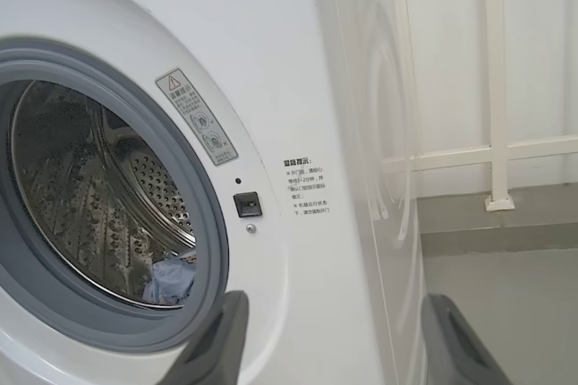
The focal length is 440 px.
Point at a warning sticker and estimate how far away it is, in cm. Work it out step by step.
Pixel: (184, 98)
Edges: (166, 73), (229, 160)
Size in the image = sqrt((229 - 166)^2 + (160 - 73)^2) = 107 px
Physical size: about 8.2 cm
Depth = focal length * physical size / size in the image = 440 * 8.2 / 107 = 33.7 cm
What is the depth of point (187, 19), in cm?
30.4
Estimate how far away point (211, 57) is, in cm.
31.2
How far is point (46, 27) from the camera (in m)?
0.346
